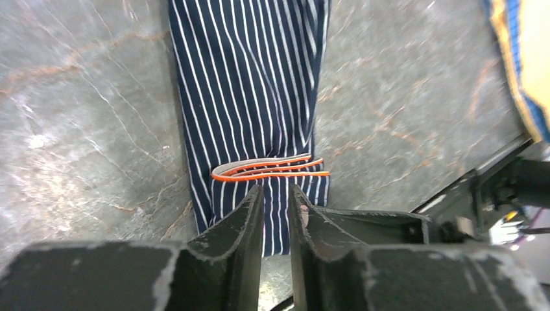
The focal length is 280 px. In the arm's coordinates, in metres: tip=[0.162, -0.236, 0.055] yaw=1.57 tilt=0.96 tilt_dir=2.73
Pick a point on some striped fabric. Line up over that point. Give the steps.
Striped fabric: pixel (249, 42)
Where the gripper would land: (242, 182)
Gap right in the image ≈ 0.004 m
Gap up in the image ≈ 0.092 m
Image right, in the arm's axes = (cos(yaw), sin(yaw)) = (cos(1.57), sin(1.57)) = (0.001, 1.000)
Image up, in the arm's axes = (-sin(yaw), cos(yaw)) = (-1.000, 0.001)
Move = gap right * image right + gap up * image up = 0.004 * (0.001, 1.000) + 0.092 * (-1.000, 0.001) = (-0.092, 0.004) m
Target = tip + move = (0.162, -0.236) + (-0.092, 0.004) = (0.070, -0.232) m
Distance to move = sqrt((-0.092)^2 + 0.004^2) = 0.092 m
Lined up already (within 0.02 m)? 0.092 >= 0.02, so no
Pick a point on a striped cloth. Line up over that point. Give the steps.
Striped cloth: pixel (518, 17)
Where the gripper would land: (242, 182)
Gap right in the image ≈ 0.329 m
Gap up in the image ≈ 0.170 m
Image right, in the arm's axes = (cos(yaw), sin(yaw)) = (cos(1.57), sin(1.57)) = (0.001, 1.000)
Image up, in the arm's axes = (-sin(yaw), cos(yaw)) = (-1.000, 0.001)
Move = gap right * image right + gap up * image up = 0.329 * (0.001, 1.000) + 0.170 * (-1.000, 0.001) = (-0.170, 0.329) m
Target = tip + move = (0.162, -0.236) + (-0.170, 0.329) = (-0.008, 0.093) m
Distance to move = sqrt((-0.170)^2 + 0.329^2) = 0.370 m
Lined up already (within 0.02 m)? 0.370 >= 0.02, so no
